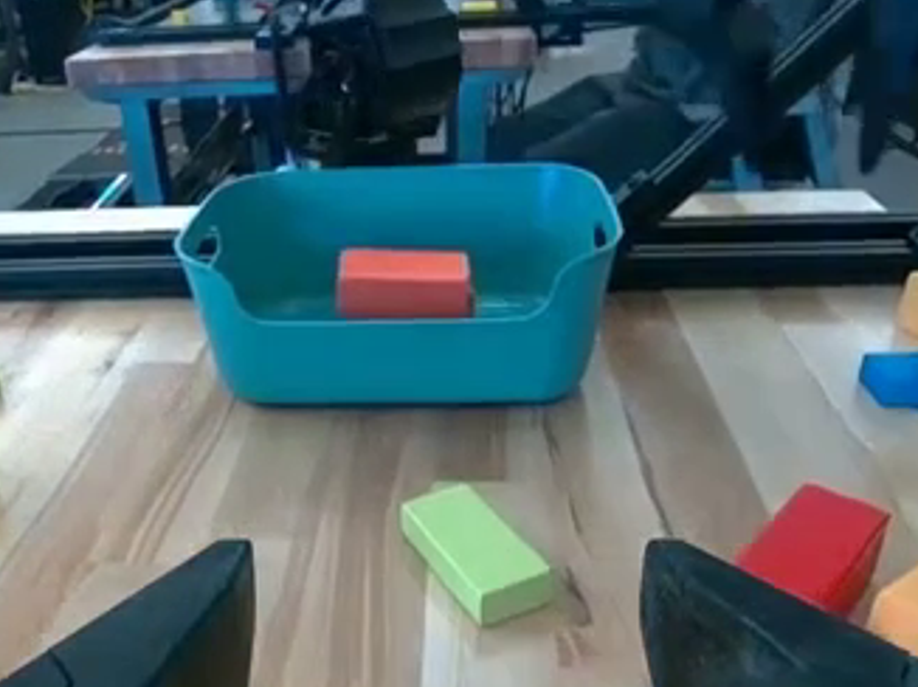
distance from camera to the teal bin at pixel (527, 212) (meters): 0.500
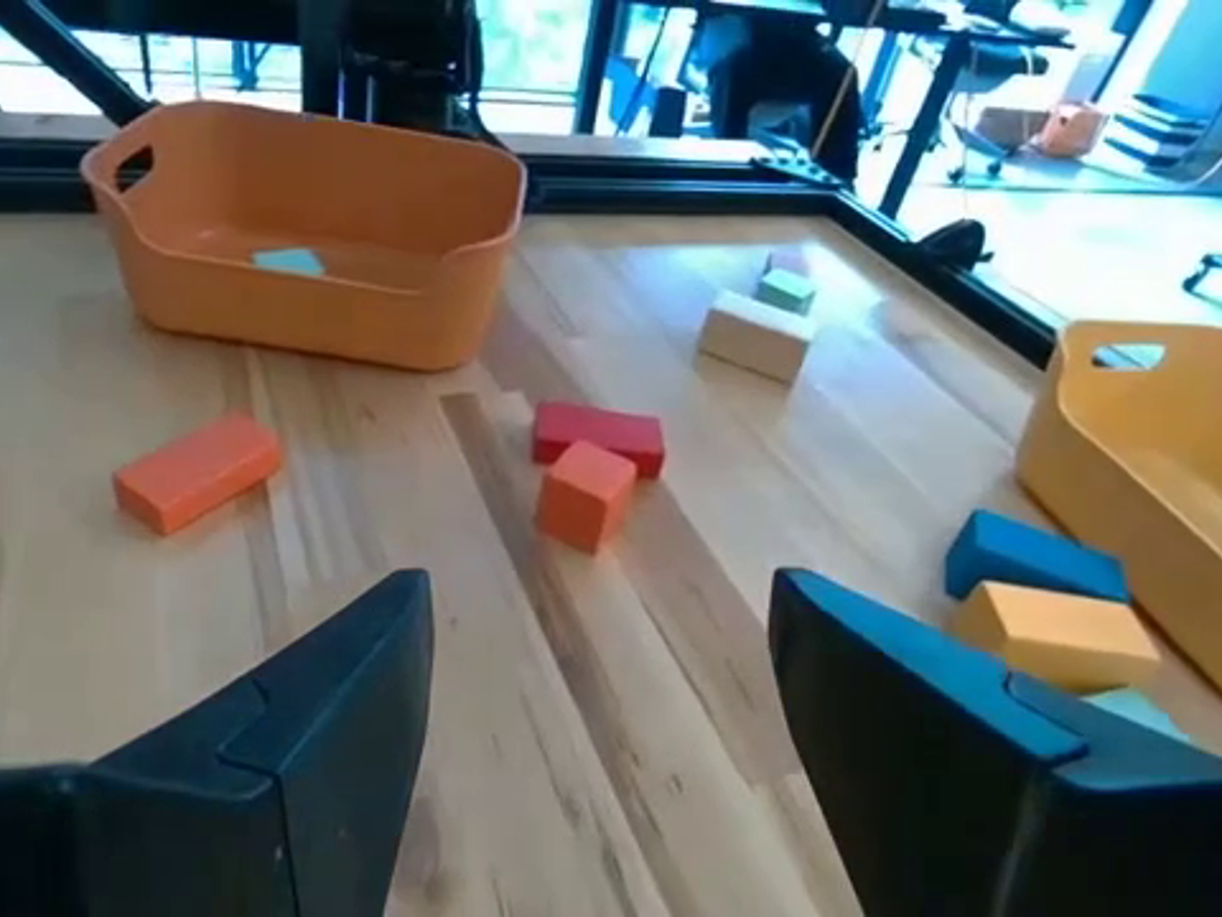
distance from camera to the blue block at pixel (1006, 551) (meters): 0.340
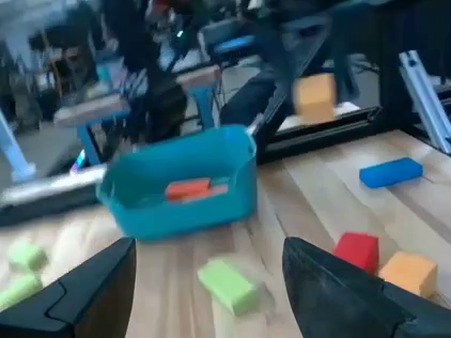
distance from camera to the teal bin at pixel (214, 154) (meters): 0.516
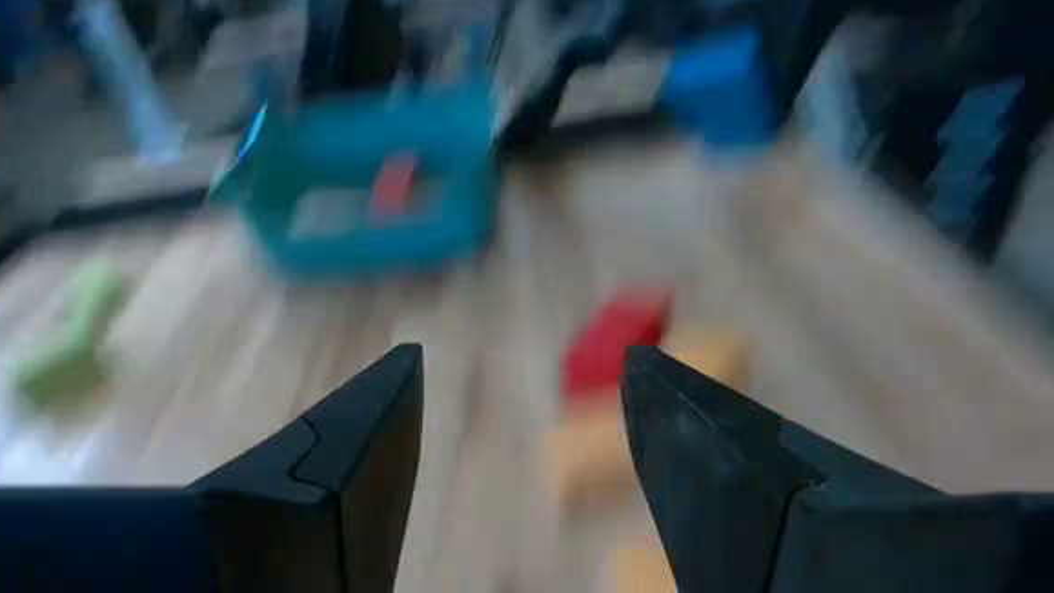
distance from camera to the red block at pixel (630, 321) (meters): 0.287
